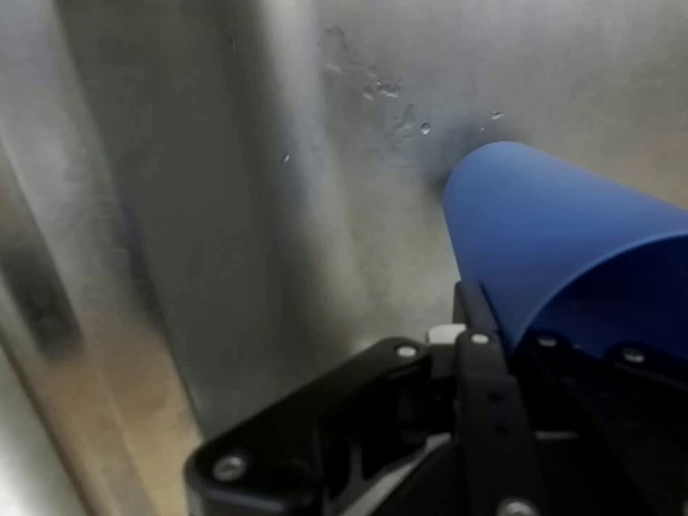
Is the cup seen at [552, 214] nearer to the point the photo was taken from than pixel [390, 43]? yep
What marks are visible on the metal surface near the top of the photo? Small, clear droplets resembling water.
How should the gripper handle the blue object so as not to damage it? It should hold the blue object firmly enough to prevent slipping, but gently enough to avoid deforming its wall.
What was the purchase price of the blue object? The price of the blue object cannot be determined from the photo.
